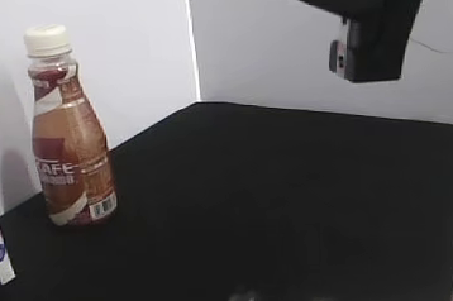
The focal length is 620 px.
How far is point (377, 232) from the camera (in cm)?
48.4
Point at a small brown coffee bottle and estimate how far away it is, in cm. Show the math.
Position in the image: (68, 134)
Endpoints: (50, 27), (83, 224)
Size in pixels = √((83 - 50)² + (224 - 27)²) = 200 px
Physical size ≈ 15.9 cm
Depth = focal length × physical size / size in pixels = 620 × 15.9 / 200 = 49.3 cm
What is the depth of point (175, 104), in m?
0.791
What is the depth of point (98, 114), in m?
0.661
